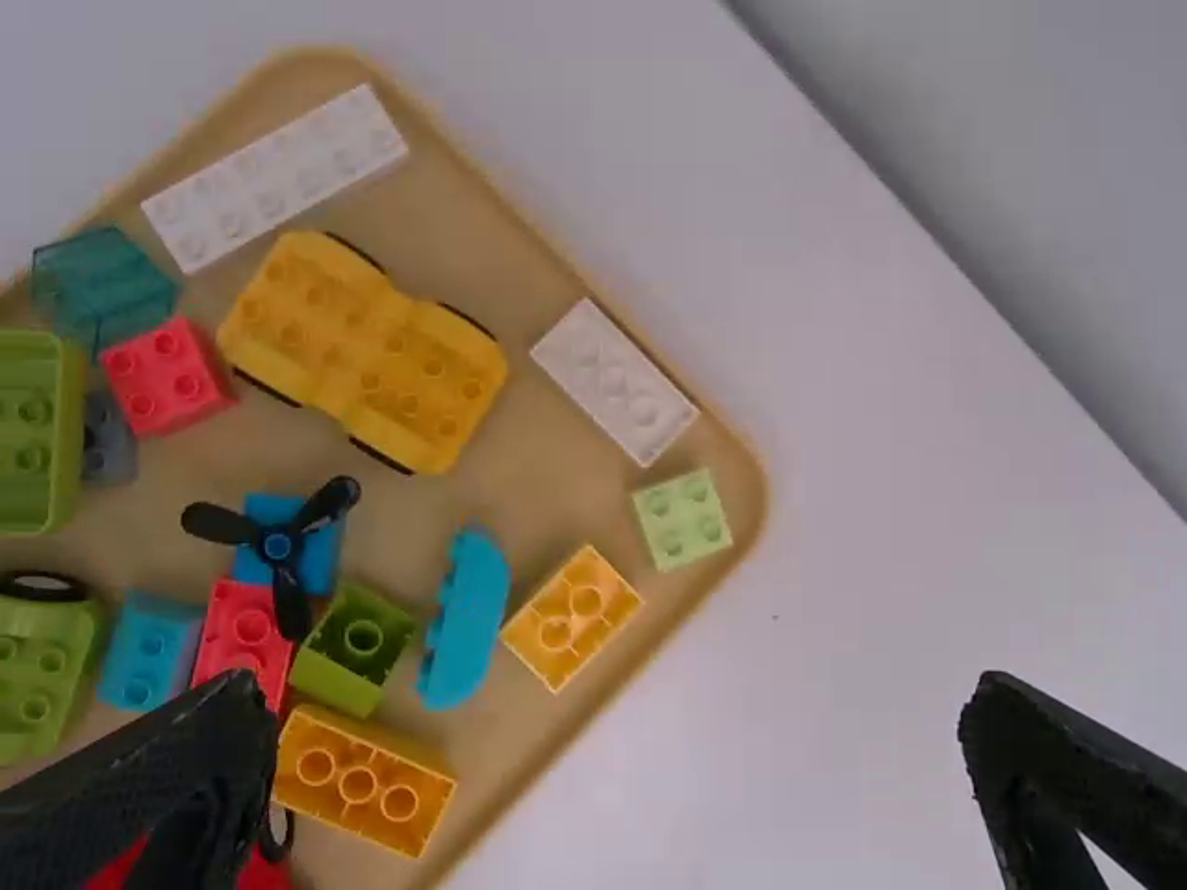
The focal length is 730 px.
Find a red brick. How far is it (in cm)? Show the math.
Pixel: (167, 373)
Opposite edges: (145, 335), (189, 424)
Size in pixels = √((189 − 145)² + (424 − 335)²) = 99 px
Actual size ≈ 3.5 cm
Distance = focal length × actual size ÷ size in pixels = 730 × 3.5 ÷ 99 = 25.8 cm
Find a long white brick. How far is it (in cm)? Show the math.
Pixel: (275, 178)
Opposite edges: (163, 241), (390, 118)
Size in pixels = √((390 − 163)² + (241 − 118)²) = 258 px
Actual size ≈ 9.7 cm
Distance = focal length × actual size ÷ size in pixels = 730 × 9.7 ÷ 258 = 27.4 cm
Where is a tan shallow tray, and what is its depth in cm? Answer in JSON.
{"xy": [540, 455], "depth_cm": 29.2}
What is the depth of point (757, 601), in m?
0.306
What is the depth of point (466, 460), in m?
0.288
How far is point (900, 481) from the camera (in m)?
0.317
